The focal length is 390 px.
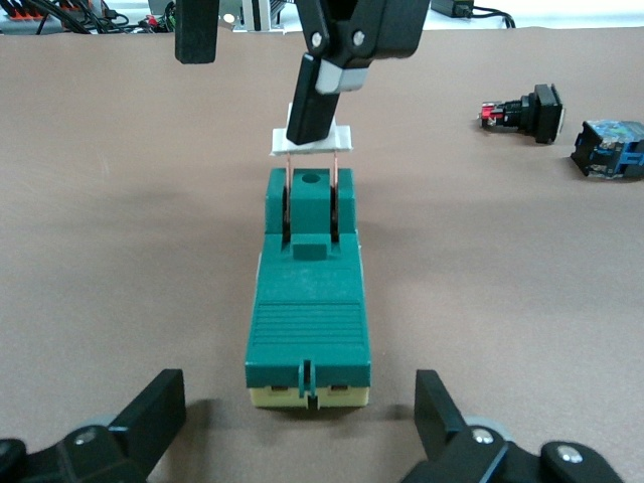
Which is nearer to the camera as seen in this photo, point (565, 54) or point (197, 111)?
point (197, 111)

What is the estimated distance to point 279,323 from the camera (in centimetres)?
14.2

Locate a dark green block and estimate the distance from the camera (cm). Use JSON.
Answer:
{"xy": [307, 313], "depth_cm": 14.5}

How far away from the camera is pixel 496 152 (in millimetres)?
314

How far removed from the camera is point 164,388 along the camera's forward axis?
0.134 m

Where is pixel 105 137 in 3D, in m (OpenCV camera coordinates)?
(-0.189, -0.093, 0.332)

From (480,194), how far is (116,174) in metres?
0.261

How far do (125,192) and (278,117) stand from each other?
0.161 metres

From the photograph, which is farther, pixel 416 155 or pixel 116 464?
pixel 416 155

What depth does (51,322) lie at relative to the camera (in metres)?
0.181

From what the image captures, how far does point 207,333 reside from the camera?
0.580ft

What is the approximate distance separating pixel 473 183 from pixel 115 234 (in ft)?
0.781

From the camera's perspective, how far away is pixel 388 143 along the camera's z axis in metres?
0.324

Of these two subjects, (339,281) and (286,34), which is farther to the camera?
(286,34)

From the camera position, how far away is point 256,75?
1.498 feet

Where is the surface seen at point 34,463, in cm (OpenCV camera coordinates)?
(-7.7, 5.7, 10.2)

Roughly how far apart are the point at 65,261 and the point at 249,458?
0.507ft

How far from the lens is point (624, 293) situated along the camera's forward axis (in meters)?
0.196
